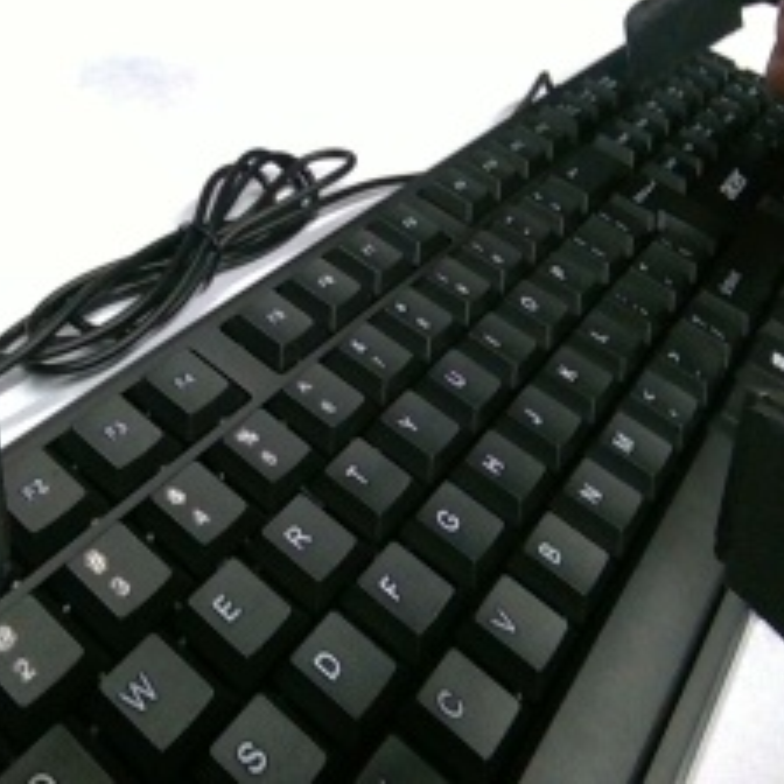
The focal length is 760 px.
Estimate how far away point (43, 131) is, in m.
0.25
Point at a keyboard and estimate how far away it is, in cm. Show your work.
Pixel: (362, 512)
Endpoints: (155, 347), (713, 618)
Span in the image = √((713 - 155)² + (618 - 347)²) = 620 px
Physical span ≈ 12.3 cm
Depth = focal length × physical span / span in the image = 760 × 12.3 / 620 = 15.1 cm
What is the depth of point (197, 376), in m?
0.16
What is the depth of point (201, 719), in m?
0.11
